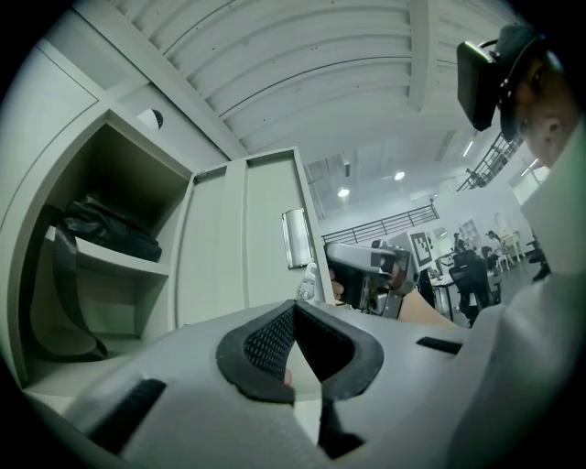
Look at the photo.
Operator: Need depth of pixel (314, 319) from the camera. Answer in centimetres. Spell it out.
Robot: Eight centimetres
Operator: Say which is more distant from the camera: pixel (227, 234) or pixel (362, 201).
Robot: Pixel (362, 201)
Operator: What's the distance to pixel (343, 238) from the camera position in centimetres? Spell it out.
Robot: Five hundred ninety-seven centimetres
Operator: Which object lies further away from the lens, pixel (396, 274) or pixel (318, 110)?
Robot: Pixel (318, 110)
